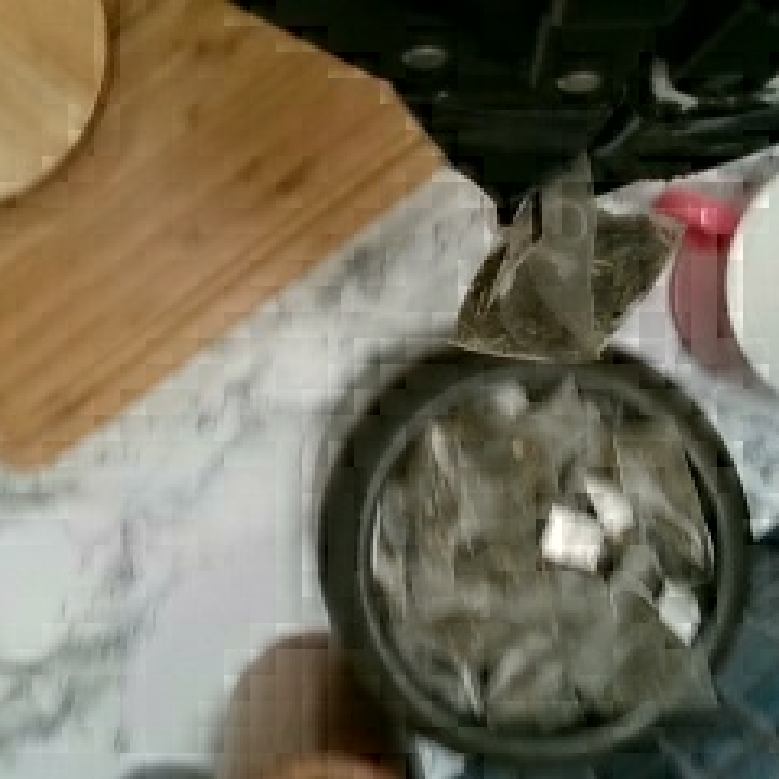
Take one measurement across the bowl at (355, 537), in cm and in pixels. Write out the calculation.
True size ≈ 15.4 cm
Edge pixels: (319, 553), (747, 561)
Size in the image = √((747 - 319)² + (561 - 553)²) = 428 px
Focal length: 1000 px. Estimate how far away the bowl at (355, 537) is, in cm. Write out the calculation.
Depth = focal length × true size / size in the image = 1000 × 15.4 / 428 = 36.0 cm
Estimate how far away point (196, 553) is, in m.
0.497
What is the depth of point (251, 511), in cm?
49.8
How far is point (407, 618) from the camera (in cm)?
36.6
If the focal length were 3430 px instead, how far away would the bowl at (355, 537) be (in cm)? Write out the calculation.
Depth = focal length × true size / size in the image = 3430 × 15.4 / 428 = 123.4 cm
